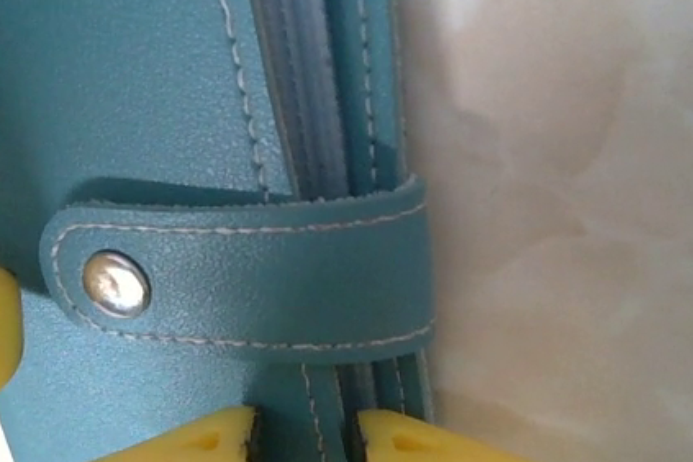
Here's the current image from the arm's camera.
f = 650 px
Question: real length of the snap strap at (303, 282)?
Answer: 0.051 meters

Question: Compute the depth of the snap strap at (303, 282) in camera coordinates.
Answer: 0.077 meters

